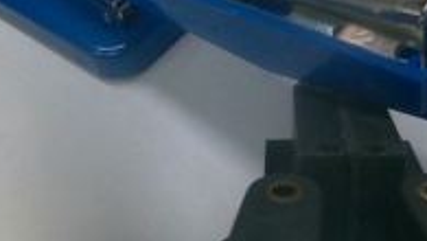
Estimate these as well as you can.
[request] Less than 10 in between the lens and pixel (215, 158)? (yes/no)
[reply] Yes
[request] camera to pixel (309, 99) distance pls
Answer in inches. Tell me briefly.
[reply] I'd say 3.5 in.
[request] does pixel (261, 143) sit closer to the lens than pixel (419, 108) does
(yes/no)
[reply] No
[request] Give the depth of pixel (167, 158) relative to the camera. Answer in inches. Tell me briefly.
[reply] About 5.0 in from the camera.
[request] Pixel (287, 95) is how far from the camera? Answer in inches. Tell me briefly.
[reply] It's roughly 5.2 in from the lens.
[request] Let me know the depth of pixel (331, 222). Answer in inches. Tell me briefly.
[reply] Looks like 2.9 in.
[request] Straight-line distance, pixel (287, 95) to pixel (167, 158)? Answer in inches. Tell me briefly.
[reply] Roughly 1.4 in.
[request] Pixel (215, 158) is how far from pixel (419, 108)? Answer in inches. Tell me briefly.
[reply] It comes to 2.5 in.
